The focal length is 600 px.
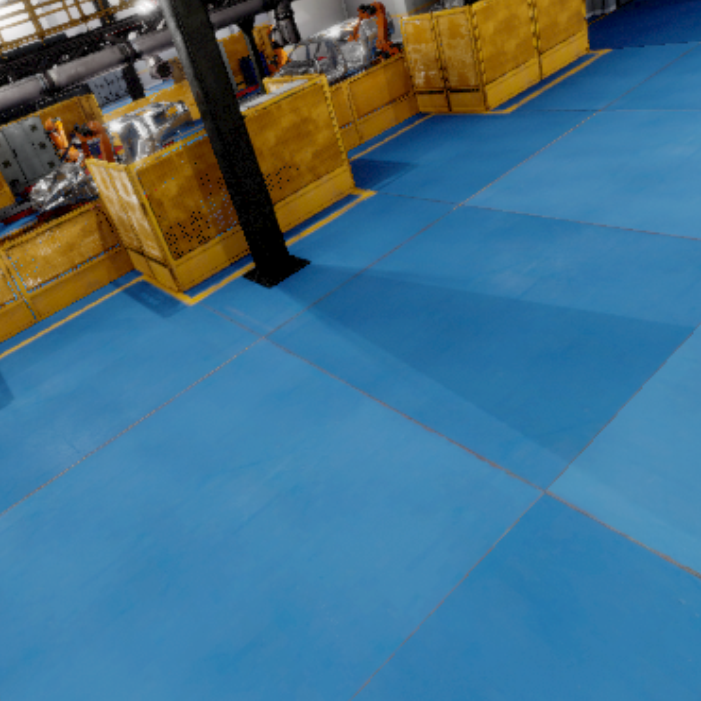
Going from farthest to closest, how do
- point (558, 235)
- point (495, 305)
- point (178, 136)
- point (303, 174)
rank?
point (178, 136) → point (303, 174) → point (558, 235) → point (495, 305)

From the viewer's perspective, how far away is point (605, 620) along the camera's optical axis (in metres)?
4.30

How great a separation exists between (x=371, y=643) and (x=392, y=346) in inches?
130

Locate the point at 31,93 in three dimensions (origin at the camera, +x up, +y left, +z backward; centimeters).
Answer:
(533, 664, -1118)

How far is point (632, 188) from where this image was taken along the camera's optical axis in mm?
8698

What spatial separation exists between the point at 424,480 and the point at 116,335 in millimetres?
5613

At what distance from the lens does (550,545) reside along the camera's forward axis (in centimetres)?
477

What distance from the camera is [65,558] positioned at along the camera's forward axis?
5651 millimetres

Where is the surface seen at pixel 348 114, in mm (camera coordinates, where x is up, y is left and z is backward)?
(5376, 58, -13144)

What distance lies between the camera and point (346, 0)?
79.0 feet

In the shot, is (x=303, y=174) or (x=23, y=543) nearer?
(x=23, y=543)

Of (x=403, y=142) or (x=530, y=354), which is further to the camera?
(x=403, y=142)

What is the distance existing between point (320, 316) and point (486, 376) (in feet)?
8.17

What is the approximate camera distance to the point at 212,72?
7.43m

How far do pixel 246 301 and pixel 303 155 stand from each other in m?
3.21

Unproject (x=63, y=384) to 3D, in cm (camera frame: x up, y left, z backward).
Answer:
(-46, 404, -817)

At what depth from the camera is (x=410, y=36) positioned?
13294mm

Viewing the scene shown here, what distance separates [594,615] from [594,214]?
559cm

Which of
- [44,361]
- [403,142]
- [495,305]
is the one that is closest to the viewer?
[495,305]

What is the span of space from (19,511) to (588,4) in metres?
19.5

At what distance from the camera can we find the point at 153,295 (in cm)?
978

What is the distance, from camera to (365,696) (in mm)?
4222

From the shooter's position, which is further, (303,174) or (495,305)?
(303,174)
